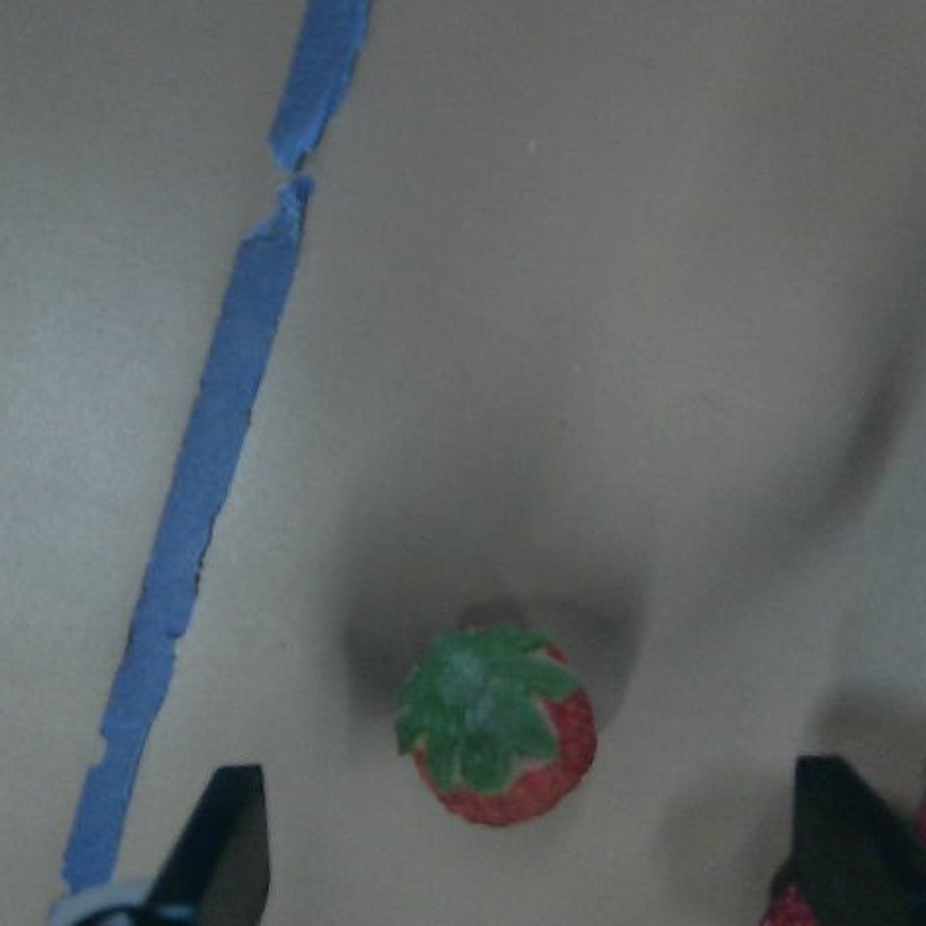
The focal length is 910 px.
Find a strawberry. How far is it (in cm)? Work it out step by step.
Pixel: (495, 720)
Edges: (432, 643), (560, 797)
Apparent size = sqrt((560 - 432)^2 + (797 - 643)^2) = 200 px
True size ≈ 3.1 cm
Distance = focal length * true size / apparent size = 910 * 3.1 / 200 = 14.1 cm
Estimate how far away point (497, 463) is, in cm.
15.7
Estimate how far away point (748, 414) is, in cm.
15.6
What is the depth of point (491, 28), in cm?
14.0
